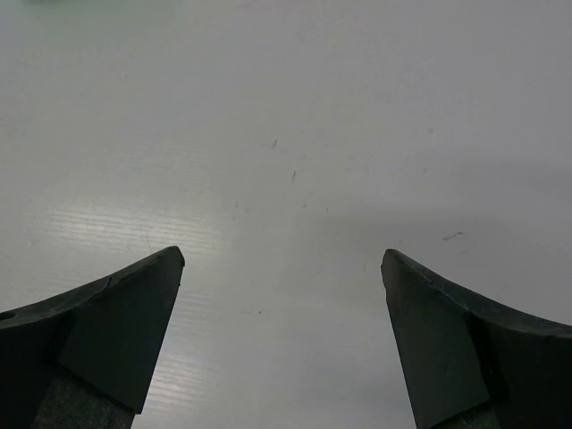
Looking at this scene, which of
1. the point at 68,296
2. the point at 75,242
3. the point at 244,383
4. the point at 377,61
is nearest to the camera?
the point at 68,296

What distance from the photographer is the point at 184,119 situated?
1.093ft

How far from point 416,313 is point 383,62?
0.985ft

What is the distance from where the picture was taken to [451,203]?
0.312 m

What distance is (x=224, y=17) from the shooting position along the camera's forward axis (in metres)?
0.357

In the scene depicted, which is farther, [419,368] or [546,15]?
[546,15]

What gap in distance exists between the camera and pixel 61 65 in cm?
34.8

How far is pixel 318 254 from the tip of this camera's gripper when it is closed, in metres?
0.158

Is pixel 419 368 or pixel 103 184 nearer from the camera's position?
pixel 419 368

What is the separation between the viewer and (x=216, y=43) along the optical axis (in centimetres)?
35.1

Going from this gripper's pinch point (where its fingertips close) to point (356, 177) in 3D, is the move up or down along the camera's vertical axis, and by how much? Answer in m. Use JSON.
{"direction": "up", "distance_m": 0.050}

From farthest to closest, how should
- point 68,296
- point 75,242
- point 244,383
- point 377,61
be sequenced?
1. point 377,61
2. point 75,242
3. point 244,383
4. point 68,296

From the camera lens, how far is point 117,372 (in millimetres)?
99

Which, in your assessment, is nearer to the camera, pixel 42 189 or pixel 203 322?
pixel 203 322

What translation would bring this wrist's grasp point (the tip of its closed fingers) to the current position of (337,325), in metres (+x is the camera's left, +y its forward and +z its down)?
(-0.042, 0.141, 0.075)

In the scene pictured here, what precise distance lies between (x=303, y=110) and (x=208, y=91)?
9.4 cm

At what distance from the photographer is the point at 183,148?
0.326 meters

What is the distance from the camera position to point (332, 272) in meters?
0.300

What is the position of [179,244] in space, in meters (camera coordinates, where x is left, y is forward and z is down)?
(0.100, 0.307, 0.028)

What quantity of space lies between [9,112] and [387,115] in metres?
0.365

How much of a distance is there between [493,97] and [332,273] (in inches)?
9.06

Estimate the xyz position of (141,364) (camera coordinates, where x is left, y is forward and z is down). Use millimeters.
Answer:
(49, 113, 49)

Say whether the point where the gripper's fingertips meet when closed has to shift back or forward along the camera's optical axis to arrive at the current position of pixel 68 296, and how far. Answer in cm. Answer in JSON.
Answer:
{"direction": "back", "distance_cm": 5.6}

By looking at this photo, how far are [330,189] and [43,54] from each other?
1.049 feet

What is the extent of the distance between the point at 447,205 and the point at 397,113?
0.321 feet

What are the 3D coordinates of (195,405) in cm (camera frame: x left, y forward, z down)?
(7.8, 27.8, 15.4)

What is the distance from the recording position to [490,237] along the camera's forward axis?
30.5 cm
